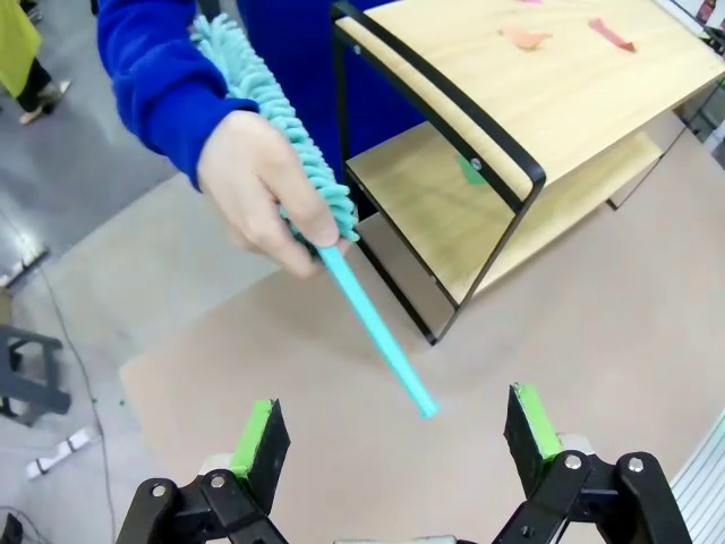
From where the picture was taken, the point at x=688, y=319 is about 53.0 cm away.
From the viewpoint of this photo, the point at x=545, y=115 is 23.4 cm away.
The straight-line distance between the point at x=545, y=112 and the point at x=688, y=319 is 54.1 cm.
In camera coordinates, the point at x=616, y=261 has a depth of 56.9 cm.
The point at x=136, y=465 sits 126.2 cm from the camera.
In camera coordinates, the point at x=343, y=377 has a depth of 51.1 cm.
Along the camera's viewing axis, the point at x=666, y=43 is 28.1 cm out.
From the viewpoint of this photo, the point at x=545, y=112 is 23.4 cm away.
